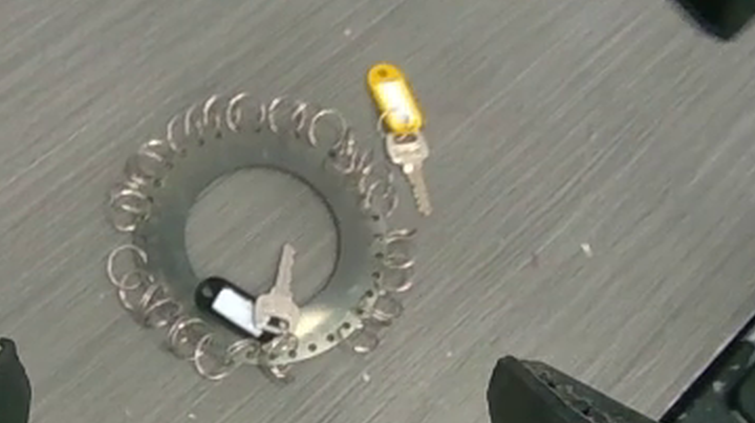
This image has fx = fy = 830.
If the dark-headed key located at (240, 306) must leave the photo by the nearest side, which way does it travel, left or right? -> Left
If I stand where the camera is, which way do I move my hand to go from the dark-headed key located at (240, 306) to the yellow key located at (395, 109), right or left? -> Right
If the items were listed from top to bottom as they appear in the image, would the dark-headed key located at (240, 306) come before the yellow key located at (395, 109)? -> No
